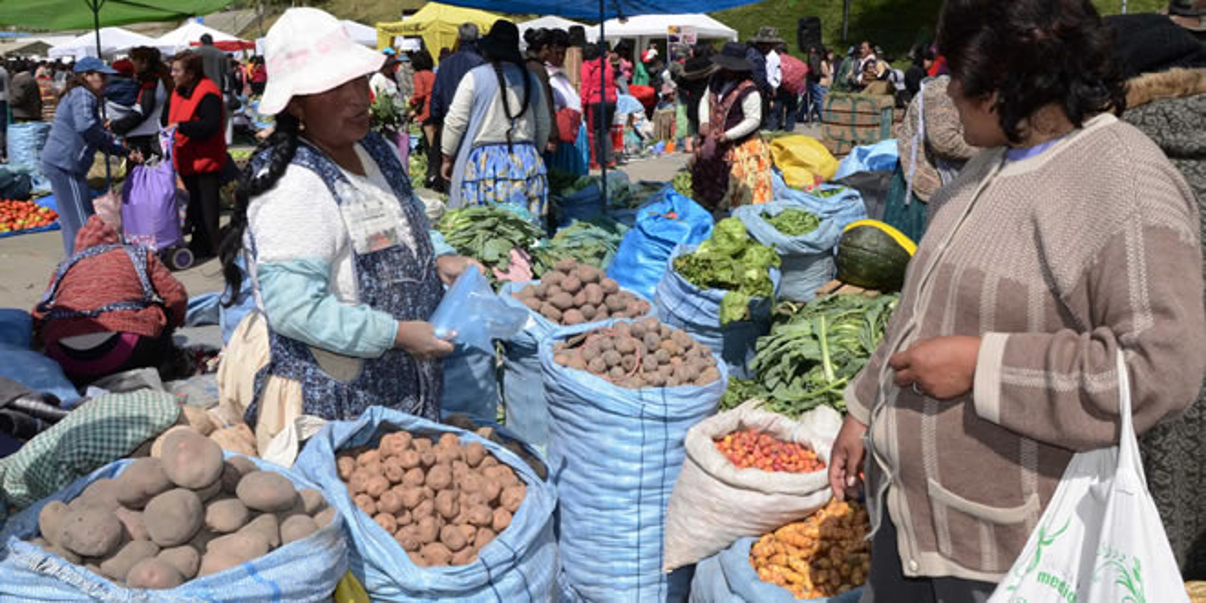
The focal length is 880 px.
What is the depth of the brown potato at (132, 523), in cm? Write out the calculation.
Edge pixels: (118, 507), (148, 540)
True span ≈ 9.6 cm
Span in pixels = √((148 − 118)² + (540 − 507)²) = 45 px
Depth = focal length × true span ÷ span in pixels = 880 × 9.6 ÷ 45 = 187.7 cm
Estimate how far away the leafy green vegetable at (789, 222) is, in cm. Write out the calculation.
Edge pixels: (763, 216), (818, 226)
True span ≈ 30.0 cm
Span in pixels = √((818 − 763)² + (226 − 216)²) = 56 px
Depth = focal length × true span ÷ span in pixels = 880 × 30.0 ÷ 56 = 471.4 cm
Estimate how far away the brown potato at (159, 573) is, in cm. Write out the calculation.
Edge pixels: (126, 578), (185, 580)
True span ≈ 11.4 cm
Span in pixels = √((185 − 126)² + (580 − 578)²) = 59 px
Depth = focal length × true span ÷ span in pixels = 880 × 11.4 ÷ 59 = 170.0 cm
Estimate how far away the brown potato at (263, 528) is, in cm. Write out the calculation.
Edge pixels: (237, 531), (281, 531)
True span ≈ 9.3 cm
Span in pixels = 281 − 237 = 44 px
Depth = focal length × true span ÷ span in pixels = 880 × 9.3 ÷ 44 = 186.0 cm
